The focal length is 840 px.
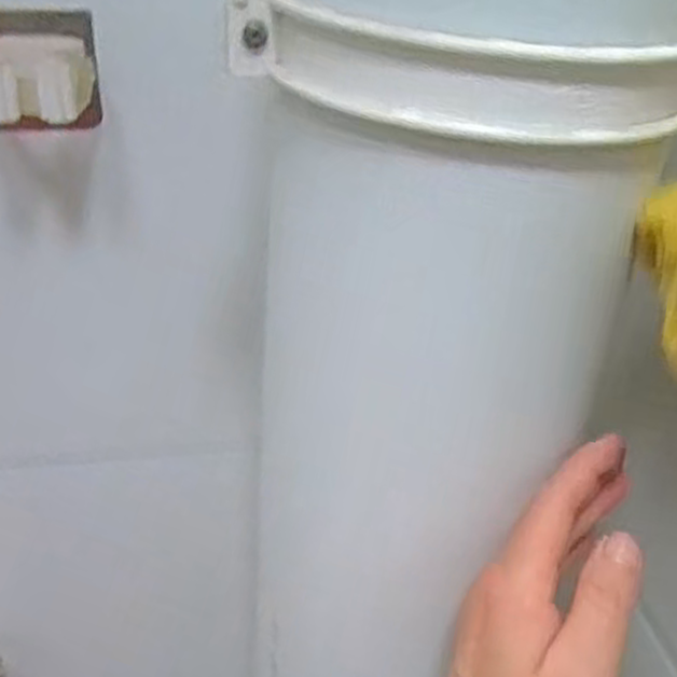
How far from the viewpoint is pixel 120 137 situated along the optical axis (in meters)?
0.453

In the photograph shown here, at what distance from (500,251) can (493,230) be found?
0.010 meters

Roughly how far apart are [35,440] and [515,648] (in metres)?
0.397

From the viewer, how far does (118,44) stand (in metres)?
0.437

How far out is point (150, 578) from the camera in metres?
0.680

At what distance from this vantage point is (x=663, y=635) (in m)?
0.465

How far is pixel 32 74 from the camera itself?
38.2cm

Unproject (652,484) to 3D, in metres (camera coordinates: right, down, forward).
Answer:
(0.173, 0.080, 0.463)

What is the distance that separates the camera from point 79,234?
0.485 m

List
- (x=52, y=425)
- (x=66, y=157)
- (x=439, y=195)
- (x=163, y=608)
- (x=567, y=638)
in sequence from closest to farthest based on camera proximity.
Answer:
1. (x=567, y=638)
2. (x=439, y=195)
3. (x=66, y=157)
4. (x=52, y=425)
5. (x=163, y=608)

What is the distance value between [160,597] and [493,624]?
1.435ft

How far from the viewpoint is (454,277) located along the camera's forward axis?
0.386 metres

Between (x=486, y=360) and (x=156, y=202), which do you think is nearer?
(x=486, y=360)

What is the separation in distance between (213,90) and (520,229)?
20.2 centimetres

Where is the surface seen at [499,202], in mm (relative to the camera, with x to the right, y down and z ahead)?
(71, -60, 370)

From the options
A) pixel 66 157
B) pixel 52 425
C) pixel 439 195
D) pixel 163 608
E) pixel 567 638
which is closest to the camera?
pixel 567 638

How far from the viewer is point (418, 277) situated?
0.391 metres

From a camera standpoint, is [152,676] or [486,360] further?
[152,676]

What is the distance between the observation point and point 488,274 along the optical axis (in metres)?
0.381

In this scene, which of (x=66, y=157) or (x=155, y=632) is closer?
(x=66, y=157)

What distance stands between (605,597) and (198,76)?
335 millimetres

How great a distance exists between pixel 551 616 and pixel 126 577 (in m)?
0.440

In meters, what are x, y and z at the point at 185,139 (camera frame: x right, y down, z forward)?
(-0.086, -0.112, 0.477)
